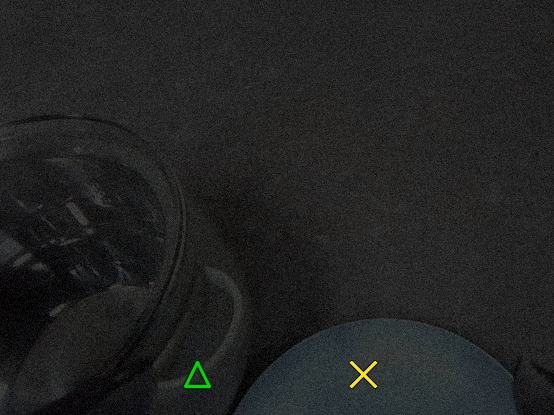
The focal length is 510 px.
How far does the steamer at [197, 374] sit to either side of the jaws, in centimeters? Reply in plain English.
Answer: Probably 7 cm to the left.
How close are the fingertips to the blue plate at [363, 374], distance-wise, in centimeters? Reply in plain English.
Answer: My estimate: 22 cm.
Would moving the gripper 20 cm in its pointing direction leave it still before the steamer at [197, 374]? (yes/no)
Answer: No
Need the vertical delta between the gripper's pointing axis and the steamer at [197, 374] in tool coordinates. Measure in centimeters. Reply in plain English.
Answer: It's 6 cm down.
